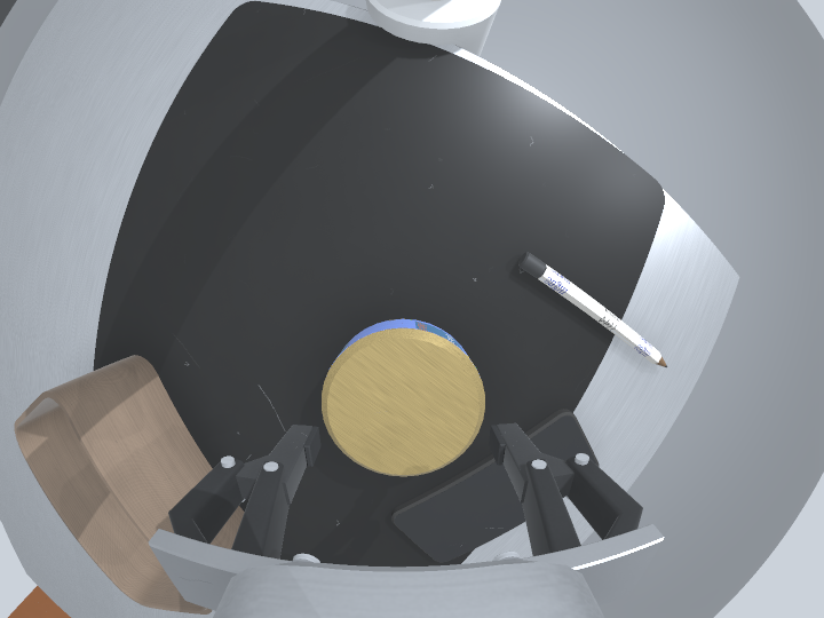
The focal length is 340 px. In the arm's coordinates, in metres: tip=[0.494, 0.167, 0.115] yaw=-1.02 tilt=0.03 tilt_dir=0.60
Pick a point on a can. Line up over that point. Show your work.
Can: at (403, 398)
Where the gripper would land: (404, 396)
Gap right in the picture ≈ -0.001 m
Gap up in the picture ≈ -0.001 m
Picture right, in the arm's axes = (cos(yaw), sin(yaw)) = (cos(-1.02), sin(-1.02)) = (0.523, -0.852)
Picture up, in the arm's axes = (-sin(yaw), cos(yaw)) = (0.852, 0.523)
Move = gap right × picture right + gap up × picture up = -0.001 × (0.523, -0.852) + (-0.001) × (0.852, 0.523) = (-0.001, 0.000) m
New position = tip + move = (0.494, 0.167) + (-0.001, 0.000) = (0.493, 0.167) m
Distance to move = √((-0.001)² + 0.000²) = 0.001 m
Lined up before moving (within 0.02 m)? 0.001 < 0.02, so yes
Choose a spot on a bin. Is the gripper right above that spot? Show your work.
Bin: at (129, 464)
Where the gripper would land: (404, 396)
Gap right in the picture ≈ -0.163 m
Gap up in the picture ≈ -0.044 m
Picture right, in the arm's axes = (cos(yaw), sin(yaw)) = (cos(-1.02), sin(-1.02)) = (0.523, -0.852)
Picture up, in the arm's axes = (-sin(yaw), cos(yaw)) = (0.852, 0.523)
Move = gap right × picture right + gap up × picture up = -0.163 × (0.523, -0.852) + (-0.044) × (0.852, 0.523) = (-0.123, 0.116) m
New position = tip + move = (0.494, 0.167) + (-0.123, 0.116) = (0.371, 0.283) m
Distance to move = √((-0.123)² + 0.116²) = 0.169 m
Lined up (within 0.02 m)? 0.169 ≥ 0.02, so no
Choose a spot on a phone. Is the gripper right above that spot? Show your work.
Phone: at (482, 496)
Where the gripper would land: (404, 396)
Gap right in the picture ≈ 0.052 m
Gap up in the picture ≈ -0.088 m
Picture right, in the arm's axes = (cos(yaw), sin(yaw)) = (cos(-1.02), sin(-1.02)) = (0.523, -0.852)
Picture up, in the arm's axes = (-sin(yaw), cos(yaw)) = (0.852, 0.523)
Move = gap right × picture right + gap up × picture up = 0.052 × (0.523, -0.852) + (-0.088) × (0.852, 0.523) = (-0.048, -0.090) m
New position = tip + move = (0.494, 0.167) + (-0.048, -0.090) = (0.446, 0.077) m
Distance to move = √((-0.048)² + (-0.090)²) = 0.102 m
Lined up (within 0.02 m)? 0.102 ≥ 0.02, so no
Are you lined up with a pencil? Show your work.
Pencil: at (589, 307)
Where the gripper would land: (404, 396)
Gap right in the picture ≈ 0.110 m
Gap up in the picture ≈ 0.040 m
Picture right, in the arm's axes = (cos(yaw), sin(yaw)) = (cos(-1.02), sin(-1.02)) = (0.523, -0.852)
Picture up, in the arm's axes = (-sin(yaw), cos(yaw)) = (0.852, 0.523)
Move = gap right × picture right + gap up × picture up = 0.110 × (0.523, -0.852) + 0.040 × (0.852, 0.523) = (0.092, -0.073) m
New position = tip + move = (0.494, 0.167) + (0.092, -0.073) = (0.586, 0.094) m
Distance to move = √(0.092² + (-0.073)²) = 0.117 m
Lined up (within 0.02 m)? 0.117 ≥ 0.02, so no
